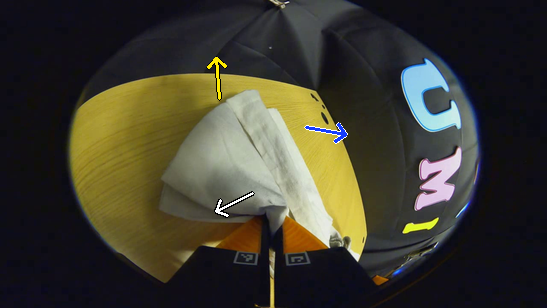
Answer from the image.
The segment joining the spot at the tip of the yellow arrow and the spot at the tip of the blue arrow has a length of 68.5 cm.
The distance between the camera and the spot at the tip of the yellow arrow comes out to 35.9 cm.
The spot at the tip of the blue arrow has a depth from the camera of 59.2 cm.
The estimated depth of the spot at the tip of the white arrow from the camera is 11.2 cm.
